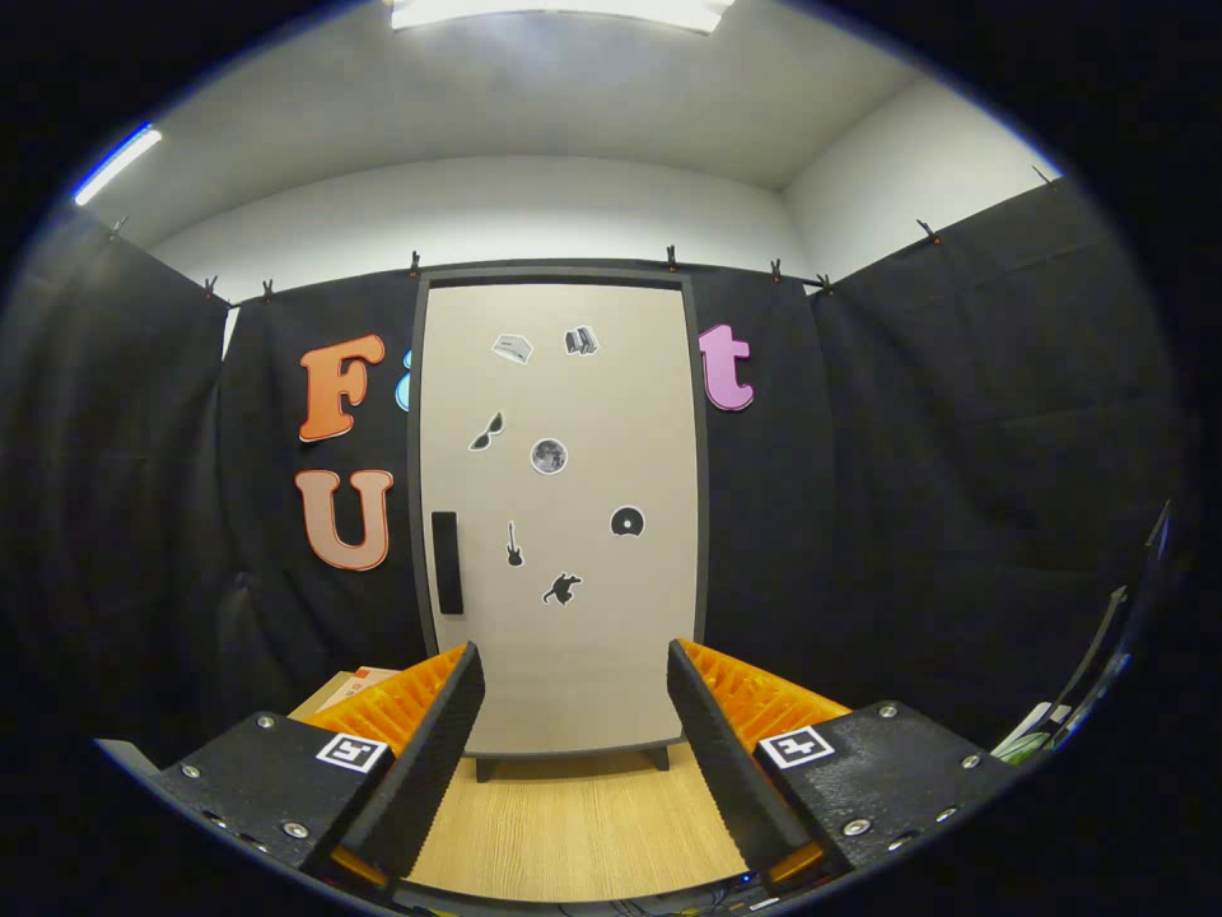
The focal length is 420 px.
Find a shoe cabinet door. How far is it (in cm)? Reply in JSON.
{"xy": [568, 381], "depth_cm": 53.2}
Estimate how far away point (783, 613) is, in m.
1.12
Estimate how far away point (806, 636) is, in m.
1.02
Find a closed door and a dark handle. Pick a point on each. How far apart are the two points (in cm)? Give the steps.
Closed door: at (563, 510), depth ~ 52.5 cm
Dark handle: at (448, 563), depth ~ 48.8 cm
Difference in the image plane ~ 15.9 cm
Depth difference = 52.5 - 48.8 = 3.7 cm
Straight-line distance = sqrt(difference in the image plane**2 + depth difference**2) = sqrt(15.9**2 + 3.7**2) = 16.3 cm
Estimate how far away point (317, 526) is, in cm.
100.2
